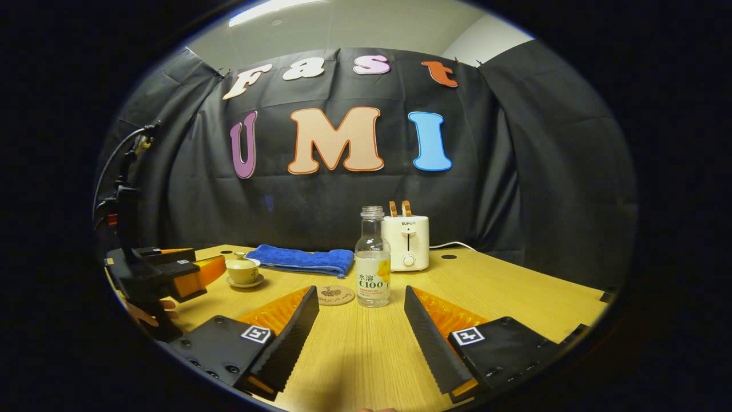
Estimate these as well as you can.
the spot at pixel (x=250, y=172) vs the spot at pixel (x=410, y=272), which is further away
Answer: the spot at pixel (x=250, y=172)
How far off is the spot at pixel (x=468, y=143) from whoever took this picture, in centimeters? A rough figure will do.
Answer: 69 cm
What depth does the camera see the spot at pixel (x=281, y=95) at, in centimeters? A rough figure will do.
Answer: 67 cm
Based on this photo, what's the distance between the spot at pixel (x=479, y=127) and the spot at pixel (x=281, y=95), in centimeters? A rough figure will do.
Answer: 99 cm
